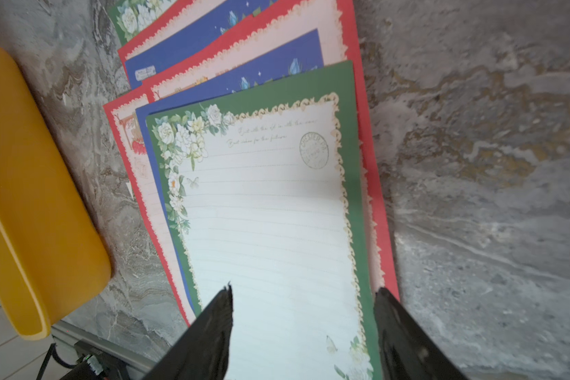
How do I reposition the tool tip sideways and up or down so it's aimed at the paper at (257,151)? 0.032 meters left; 0.032 meters up
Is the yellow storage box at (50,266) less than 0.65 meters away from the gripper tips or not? Yes
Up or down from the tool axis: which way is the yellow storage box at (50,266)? Down
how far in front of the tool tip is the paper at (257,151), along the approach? About 0.076 meters
